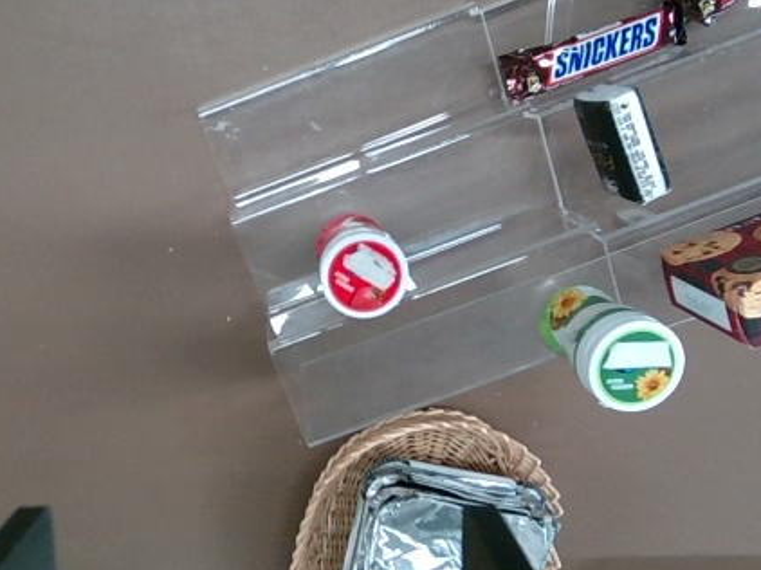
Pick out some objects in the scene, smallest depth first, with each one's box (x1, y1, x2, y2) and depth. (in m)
white round container: [541, 287, 685, 413], 0.366 m
white round container: [317, 215, 409, 319], 0.407 m
small black box: [573, 85, 671, 204], 0.440 m
chocolate candy bar: [498, 0, 683, 103], 0.499 m

